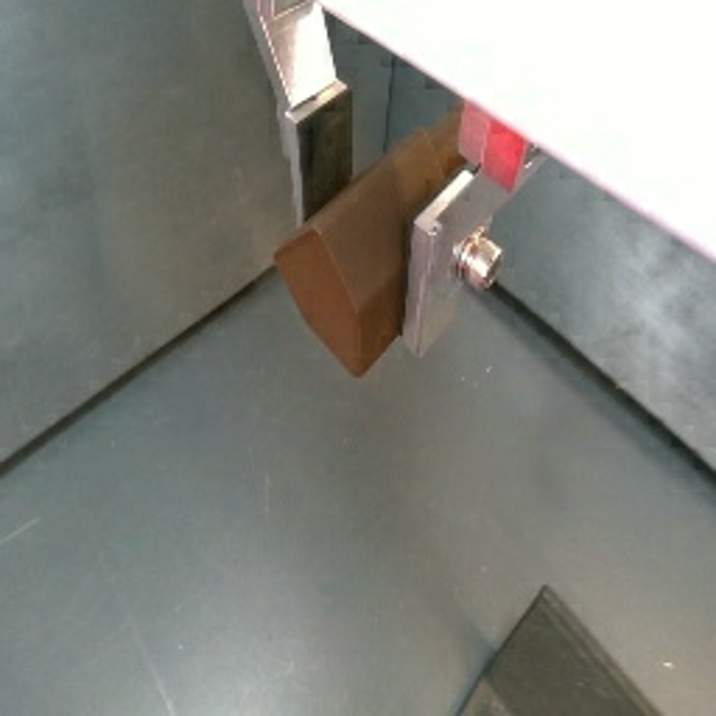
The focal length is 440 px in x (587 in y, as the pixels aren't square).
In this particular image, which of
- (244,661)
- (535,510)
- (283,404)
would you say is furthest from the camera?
(283,404)

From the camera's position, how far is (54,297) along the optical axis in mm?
224

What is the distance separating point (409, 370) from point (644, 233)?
0.476ft

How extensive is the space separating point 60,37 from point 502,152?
0.234 metres

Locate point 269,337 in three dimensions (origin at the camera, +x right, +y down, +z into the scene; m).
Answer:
(-0.049, -0.010, 0.269)

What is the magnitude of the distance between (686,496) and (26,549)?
13.14 inches

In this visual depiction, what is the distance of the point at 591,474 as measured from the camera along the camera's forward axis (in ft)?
0.769

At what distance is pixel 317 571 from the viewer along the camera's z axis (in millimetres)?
206

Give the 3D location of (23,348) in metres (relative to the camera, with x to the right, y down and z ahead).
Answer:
(-0.165, -0.004, 0.218)

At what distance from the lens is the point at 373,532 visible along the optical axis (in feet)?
0.707

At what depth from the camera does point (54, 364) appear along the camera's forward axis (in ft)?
0.740

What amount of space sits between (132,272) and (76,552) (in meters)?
0.112

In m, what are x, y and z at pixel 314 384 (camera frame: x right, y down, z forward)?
(-0.020, 0.012, 0.254)

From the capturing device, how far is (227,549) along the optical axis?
0.209 metres

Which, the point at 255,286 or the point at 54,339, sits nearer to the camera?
the point at 54,339

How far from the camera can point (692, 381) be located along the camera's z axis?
232 millimetres

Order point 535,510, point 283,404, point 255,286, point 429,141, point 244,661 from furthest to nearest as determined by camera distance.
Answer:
1. point 255,286
2. point 283,404
3. point 535,510
4. point 244,661
5. point 429,141

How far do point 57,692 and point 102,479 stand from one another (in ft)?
0.236

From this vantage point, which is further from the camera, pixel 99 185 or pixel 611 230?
pixel 611 230

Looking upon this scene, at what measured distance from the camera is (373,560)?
0.686 ft

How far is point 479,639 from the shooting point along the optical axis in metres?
0.195

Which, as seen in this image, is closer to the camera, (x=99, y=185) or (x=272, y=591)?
(x=272, y=591)

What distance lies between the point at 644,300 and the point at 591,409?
5.4 cm
